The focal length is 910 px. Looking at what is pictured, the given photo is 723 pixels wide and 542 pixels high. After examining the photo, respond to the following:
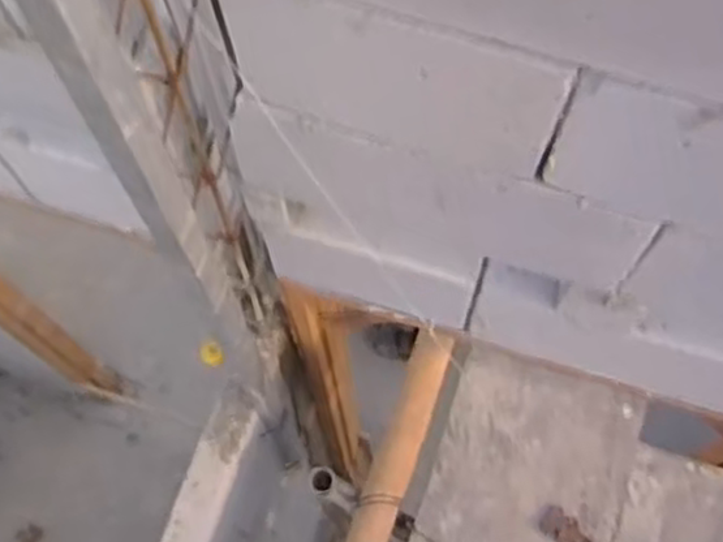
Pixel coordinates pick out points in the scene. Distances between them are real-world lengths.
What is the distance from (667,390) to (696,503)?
291 mm

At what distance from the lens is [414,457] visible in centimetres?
155.7

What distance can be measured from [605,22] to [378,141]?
33.9 centimetres

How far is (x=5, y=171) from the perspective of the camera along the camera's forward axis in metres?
1.397

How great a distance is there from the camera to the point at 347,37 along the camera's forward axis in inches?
30.76

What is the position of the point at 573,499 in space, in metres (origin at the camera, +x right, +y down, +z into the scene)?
(0.356, 0.382, 1.517)

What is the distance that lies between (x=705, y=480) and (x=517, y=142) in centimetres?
94.0

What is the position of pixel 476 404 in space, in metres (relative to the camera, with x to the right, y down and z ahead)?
(0.199, 0.230, 1.569)

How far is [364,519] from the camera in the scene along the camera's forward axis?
5.046 ft

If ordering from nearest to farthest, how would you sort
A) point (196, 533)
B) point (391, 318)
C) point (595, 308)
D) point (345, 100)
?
point (345, 100), point (595, 308), point (391, 318), point (196, 533)

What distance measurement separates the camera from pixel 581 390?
61.61 inches

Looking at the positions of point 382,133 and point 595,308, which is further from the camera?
point 595,308

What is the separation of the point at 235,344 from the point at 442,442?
1.559 ft

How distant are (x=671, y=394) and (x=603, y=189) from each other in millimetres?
607

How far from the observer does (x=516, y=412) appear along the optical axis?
1568mm

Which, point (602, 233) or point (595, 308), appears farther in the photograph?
point (595, 308)

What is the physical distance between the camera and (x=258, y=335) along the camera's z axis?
66.56 inches

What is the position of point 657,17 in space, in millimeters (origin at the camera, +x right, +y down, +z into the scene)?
(203, -174, 620)

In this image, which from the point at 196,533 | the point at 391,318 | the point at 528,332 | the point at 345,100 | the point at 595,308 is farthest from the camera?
the point at 196,533

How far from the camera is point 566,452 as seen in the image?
154.5 cm

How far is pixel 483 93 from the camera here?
2.600 ft

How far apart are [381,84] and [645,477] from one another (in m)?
0.978

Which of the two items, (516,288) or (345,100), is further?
(516,288)
